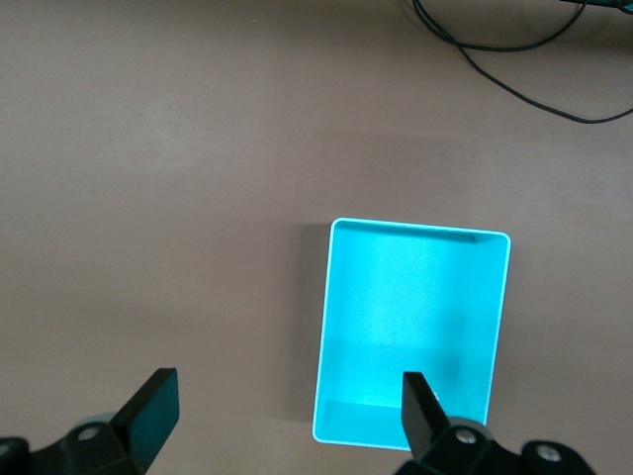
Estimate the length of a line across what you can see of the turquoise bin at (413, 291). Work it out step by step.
True size ≈ 26.0 cm
Edges: (322, 328), (497, 345)
Size in the image = √((497 - 322)² + (345 - 328)²) = 176 px
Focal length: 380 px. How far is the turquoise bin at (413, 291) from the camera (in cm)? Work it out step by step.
Distance = focal length × true size / size in the image = 380 × 26.0 / 176 = 56.1 cm
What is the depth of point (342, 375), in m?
0.63
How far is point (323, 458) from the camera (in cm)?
64.6
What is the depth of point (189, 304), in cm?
62.9
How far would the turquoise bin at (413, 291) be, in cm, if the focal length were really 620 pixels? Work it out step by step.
Distance = focal length × true size / size in the image = 620 × 26.0 / 176 = 91.6 cm
